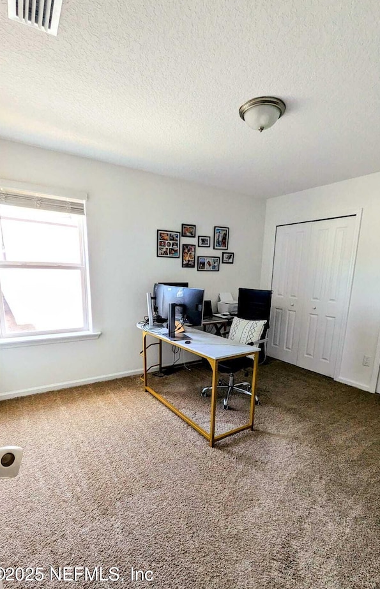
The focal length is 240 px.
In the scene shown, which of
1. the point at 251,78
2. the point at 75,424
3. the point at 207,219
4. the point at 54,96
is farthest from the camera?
the point at 207,219

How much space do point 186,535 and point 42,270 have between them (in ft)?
8.39

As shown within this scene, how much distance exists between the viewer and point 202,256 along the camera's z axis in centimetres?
347

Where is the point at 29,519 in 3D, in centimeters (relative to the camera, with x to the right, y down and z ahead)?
(-88, 123, 138)

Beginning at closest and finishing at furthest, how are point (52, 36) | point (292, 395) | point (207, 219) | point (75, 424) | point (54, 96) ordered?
point (52, 36) → point (54, 96) → point (75, 424) → point (292, 395) → point (207, 219)

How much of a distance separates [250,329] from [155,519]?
174cm

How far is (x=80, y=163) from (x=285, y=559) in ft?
11.3

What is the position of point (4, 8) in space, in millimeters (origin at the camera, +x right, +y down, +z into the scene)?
(-809, -1250, 1017)

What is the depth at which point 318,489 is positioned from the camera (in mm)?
1579

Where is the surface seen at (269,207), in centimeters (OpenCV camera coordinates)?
(130, -144, 387)

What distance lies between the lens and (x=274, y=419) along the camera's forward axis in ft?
7.54

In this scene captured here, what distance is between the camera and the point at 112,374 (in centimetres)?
306

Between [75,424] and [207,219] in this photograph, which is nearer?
[75,424]

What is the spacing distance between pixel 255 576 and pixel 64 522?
101 cm

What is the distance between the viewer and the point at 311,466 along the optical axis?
1761 millimetres

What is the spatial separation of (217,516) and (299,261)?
308 centimetres

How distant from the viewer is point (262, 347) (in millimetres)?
2786

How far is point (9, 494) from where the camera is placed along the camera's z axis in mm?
1542

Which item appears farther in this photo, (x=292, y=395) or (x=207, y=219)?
(x=207, y=219)

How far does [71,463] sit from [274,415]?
1770 millimetres

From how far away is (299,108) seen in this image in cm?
158

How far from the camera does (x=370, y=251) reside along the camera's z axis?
2.76 meters

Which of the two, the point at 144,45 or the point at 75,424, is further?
the point at 75,424
